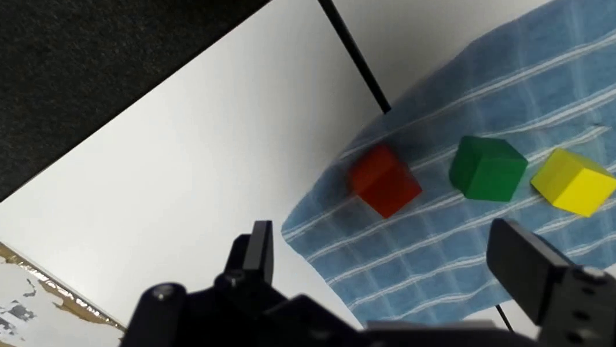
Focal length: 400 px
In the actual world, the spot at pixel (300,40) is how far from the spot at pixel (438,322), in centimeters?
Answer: 45.7 cm
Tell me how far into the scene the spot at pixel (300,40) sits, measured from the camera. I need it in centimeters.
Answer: 37.7 cm
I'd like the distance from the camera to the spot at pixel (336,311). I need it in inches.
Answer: 22.7 in
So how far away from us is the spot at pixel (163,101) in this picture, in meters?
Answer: 0.401 m
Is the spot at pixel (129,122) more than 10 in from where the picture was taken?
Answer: Yes
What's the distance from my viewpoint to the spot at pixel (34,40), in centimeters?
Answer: 106.3 cm
